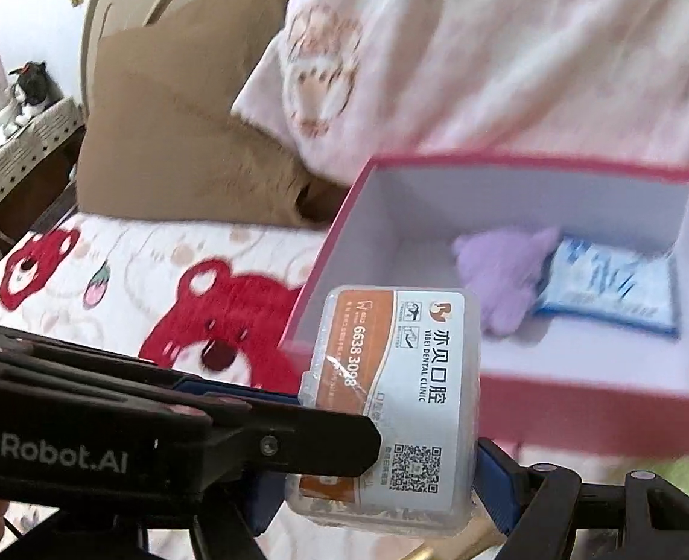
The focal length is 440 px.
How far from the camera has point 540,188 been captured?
0.35 metres

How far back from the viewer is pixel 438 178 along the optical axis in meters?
0.39

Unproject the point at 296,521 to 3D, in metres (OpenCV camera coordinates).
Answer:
(-0.039, 0.181, 0.305)

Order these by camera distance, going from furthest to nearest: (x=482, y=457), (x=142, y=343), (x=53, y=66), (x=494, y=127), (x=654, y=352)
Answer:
1. (x=53, y=66)
2. (x=142, y=343)
3. (x=494, y=127)
4. (x=654, y=352)
5. (x=482, y=457)

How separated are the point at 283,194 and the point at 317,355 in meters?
0.37

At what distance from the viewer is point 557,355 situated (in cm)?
32.8

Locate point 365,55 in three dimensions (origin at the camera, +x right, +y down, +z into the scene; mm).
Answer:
(16, -216, 392)

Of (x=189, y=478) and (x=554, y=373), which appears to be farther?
(x=554, y=373)

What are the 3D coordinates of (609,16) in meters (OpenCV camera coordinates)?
(0.200, -0.221, 0.268)

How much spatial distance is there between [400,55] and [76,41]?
3.814 feet

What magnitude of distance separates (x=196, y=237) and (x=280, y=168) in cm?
17.0

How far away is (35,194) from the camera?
121.5 cm

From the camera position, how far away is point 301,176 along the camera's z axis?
495 mm

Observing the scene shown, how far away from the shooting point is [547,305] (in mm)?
346

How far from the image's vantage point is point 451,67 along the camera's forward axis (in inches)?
14.49

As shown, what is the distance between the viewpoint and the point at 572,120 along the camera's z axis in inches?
13.35

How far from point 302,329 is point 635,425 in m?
0.23

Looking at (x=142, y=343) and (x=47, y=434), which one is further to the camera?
(x=142, y=343)

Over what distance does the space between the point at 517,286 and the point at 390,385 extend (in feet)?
0.84

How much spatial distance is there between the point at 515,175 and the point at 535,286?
9.5 cm

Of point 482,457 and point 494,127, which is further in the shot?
point 494,127

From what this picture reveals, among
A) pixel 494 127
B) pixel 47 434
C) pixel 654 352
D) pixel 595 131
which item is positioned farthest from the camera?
pixel 494 127

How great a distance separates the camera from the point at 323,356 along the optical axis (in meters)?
0.14
